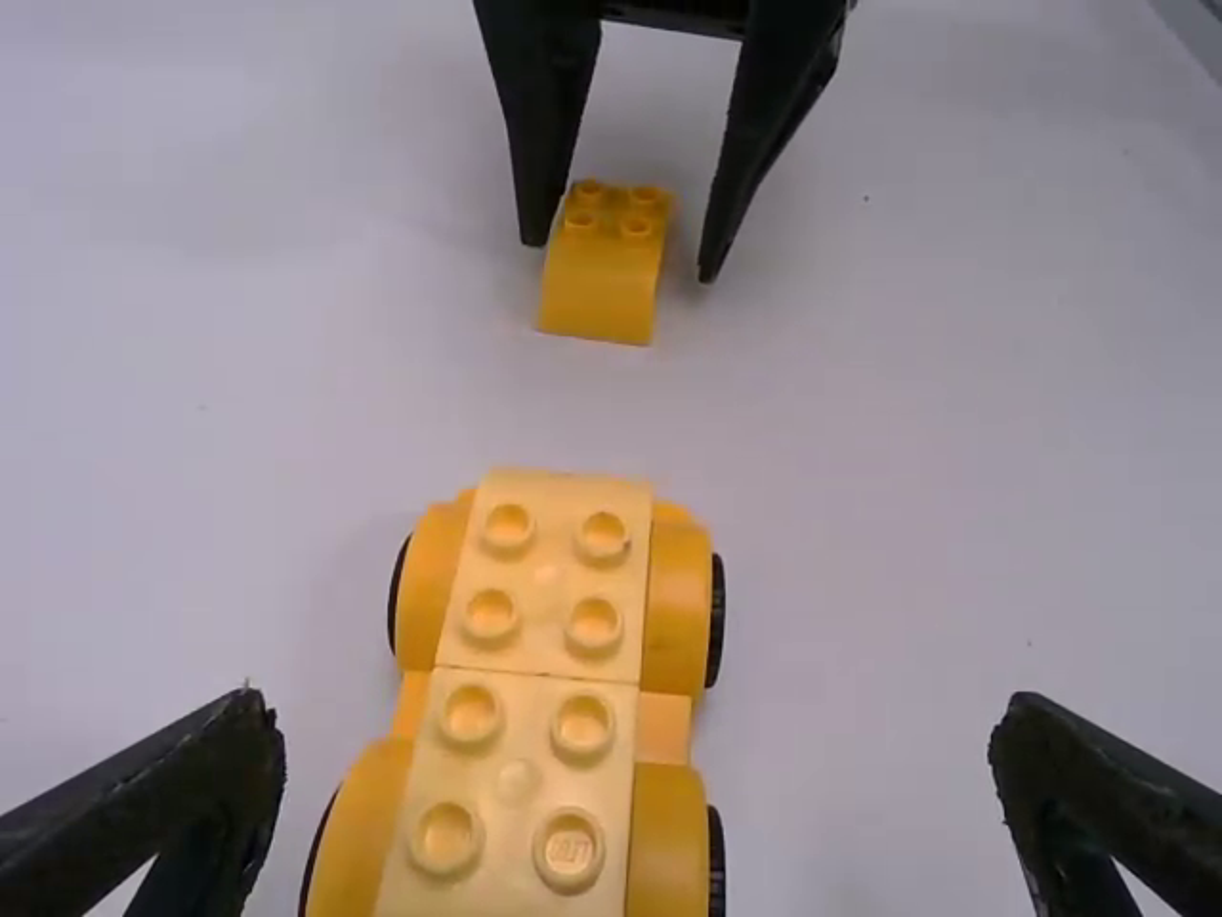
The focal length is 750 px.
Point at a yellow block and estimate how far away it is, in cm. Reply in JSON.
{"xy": [608, 239], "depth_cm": 20.6}
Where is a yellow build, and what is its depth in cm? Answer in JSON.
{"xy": [531, 788], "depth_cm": 10.3}
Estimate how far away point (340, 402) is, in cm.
19.5
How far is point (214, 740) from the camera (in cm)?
8.2
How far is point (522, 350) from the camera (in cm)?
21.0
